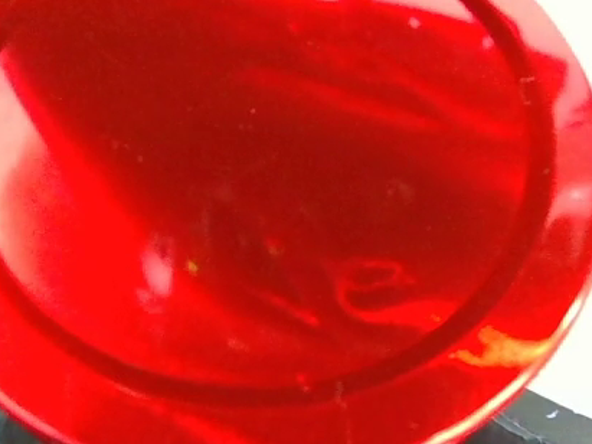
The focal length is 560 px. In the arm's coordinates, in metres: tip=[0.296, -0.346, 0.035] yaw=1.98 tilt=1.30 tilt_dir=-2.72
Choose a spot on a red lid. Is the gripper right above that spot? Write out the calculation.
Red lid: pixel (249, 188)
Spot straight below the gripper: (245, 332)
Gap right in the image ≈ 0.007 m
Gap up in the image ≈ -0.017 m (measured parallel to the ground, though from here the point appears above the landing spot)
Image right, in the arm's axes = (cos(yaw), sin(yaw)) = (cos(1.98), sin(1.98)) = (-0.398, 0.917)
Image up, in the arm's axes = (-sin(yaw), cos(yaw)) = (-0.917, -0.398)
Move = gap right * image right + gap up * image up = 0.007 * (-0.398, 0.917) + (-0.017) * (-0.917, -0.398) = (0.013, 0.013) m
New position = tip + move = (0.296, -0.346) + (0.013, 0.013) = (0.309, -0.333) m
Distance to move = sqrt(0.013^2 + 0.013^2) = 0.018 m
Lined up (within 0.02 m)? 0.018 < 0.02, so yes
